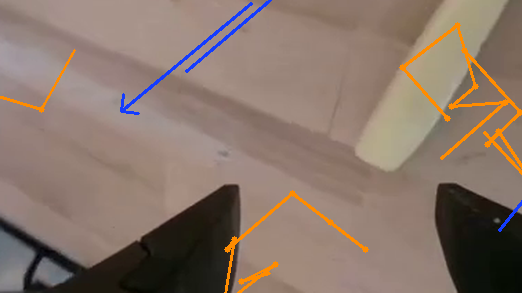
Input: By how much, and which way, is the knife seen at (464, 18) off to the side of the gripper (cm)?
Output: 4 centimetres right, roughly.
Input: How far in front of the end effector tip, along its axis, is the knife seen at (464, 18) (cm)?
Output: Approx. 4 centimetres.
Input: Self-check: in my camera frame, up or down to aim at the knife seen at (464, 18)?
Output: Head up to aim at the knife seen at (464, 18).
